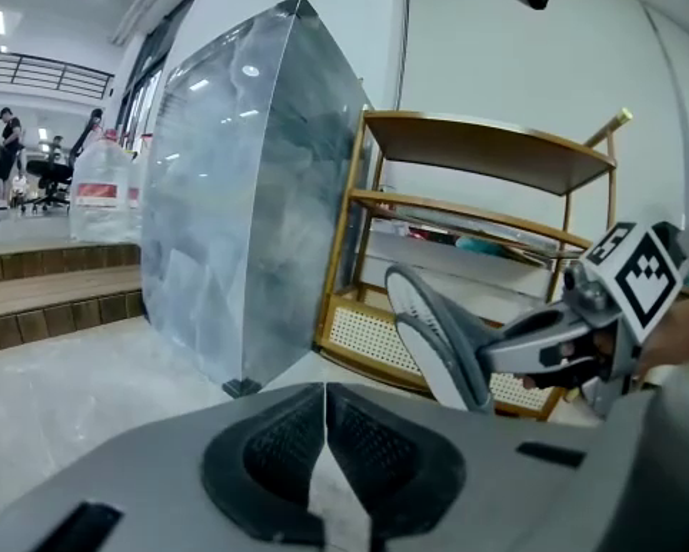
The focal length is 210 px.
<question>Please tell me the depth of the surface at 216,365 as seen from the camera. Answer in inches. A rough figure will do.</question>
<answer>15</answer>
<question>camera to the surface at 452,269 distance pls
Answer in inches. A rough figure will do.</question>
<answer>28</answer>
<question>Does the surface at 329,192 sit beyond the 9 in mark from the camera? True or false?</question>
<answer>true</answer>
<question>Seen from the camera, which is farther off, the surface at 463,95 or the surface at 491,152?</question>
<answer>surface at 463,95</answer>
